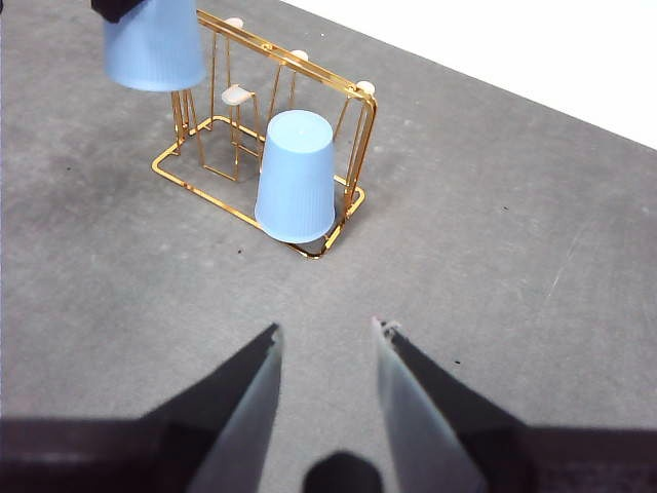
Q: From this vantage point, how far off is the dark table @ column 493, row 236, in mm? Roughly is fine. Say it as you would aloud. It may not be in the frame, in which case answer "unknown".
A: five hundred fifty-nine millimetres
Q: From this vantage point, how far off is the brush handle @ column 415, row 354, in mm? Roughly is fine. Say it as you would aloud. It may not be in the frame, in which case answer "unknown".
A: unknown
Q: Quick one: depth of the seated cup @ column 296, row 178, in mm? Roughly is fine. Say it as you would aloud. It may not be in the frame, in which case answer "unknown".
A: three hundred ninety-four millimetres
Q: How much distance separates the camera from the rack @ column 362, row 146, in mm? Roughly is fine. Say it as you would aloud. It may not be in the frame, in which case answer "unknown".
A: four hundred thirty-seven millimetres
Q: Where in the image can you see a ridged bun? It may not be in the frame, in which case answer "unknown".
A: unknown
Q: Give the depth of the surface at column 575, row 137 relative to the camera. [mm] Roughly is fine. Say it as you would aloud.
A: seven hundred twenty millimetres
